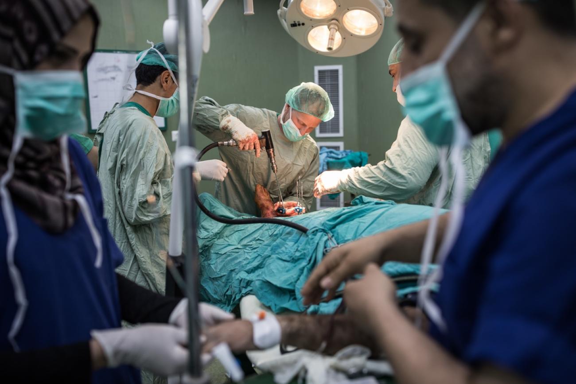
Q1. checking depth order, the black hose at <241, 220> or the latex glove at <145, 348> nearer the camera?
A1. latex glove

Q2. What's the distance to the green surgical cap at <310, 101> from the camera position (meters)? Digits only.
A2. 2.75

Q3. What's the distance from my viewpoint to the surgeon at <144, 168> (meters)? Digits only.
A3. 2.13

Q4. Width of the surgical mask at <165, 102> greater than 0.4 m?
A4. Nope

Q5. What's the z-distance of the surgical mask at <165, 102> from the camera (meters)? Digits only.
A5. 2.33

Q6. Confirm or deny: the latex glove at <145, 348> is wider than 0.14 m.
A6. Nope

Q7. Please, the length of the surgical mask at <165, 102> (meters)? Digits only.
A7. 0.30

Q8. Width of the surgeon at <144, 168> please. (in meters) Digits only.
A8. 0.44

